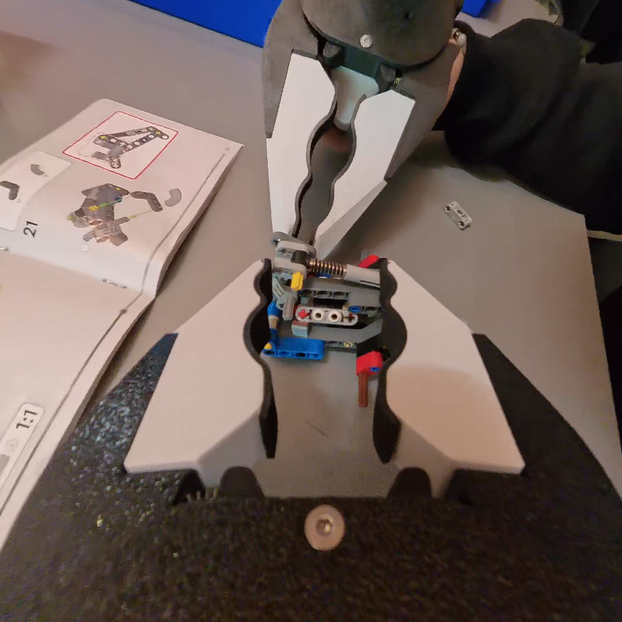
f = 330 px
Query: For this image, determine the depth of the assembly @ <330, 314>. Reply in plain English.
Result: The photo places the assembly @ <330, 314> at a depth of 16.4 cm.
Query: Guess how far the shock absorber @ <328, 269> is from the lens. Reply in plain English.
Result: Relative to the camera, the shock absorber @ <328, 269> sits at a depth of 15.4 cm.
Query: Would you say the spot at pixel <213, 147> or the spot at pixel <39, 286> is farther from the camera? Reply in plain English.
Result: Between the spot at pixel <213, 147> and the spot at pixel <39, 286>, the object deeper in the scene is the spot at pixel <213, 147>.
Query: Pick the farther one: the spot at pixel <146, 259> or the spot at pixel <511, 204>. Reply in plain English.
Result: Ranking the spot at pixel <146, 259> and the spot at pixel <511, 204> by depth, the farther comes out as the spot at pixel <511, 204>.
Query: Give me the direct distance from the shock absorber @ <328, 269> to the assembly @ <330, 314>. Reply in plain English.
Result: Measured point to point, the shock absorber @ <328, 269> and the assembly @ <330, 314> are 2.3 cm apart.
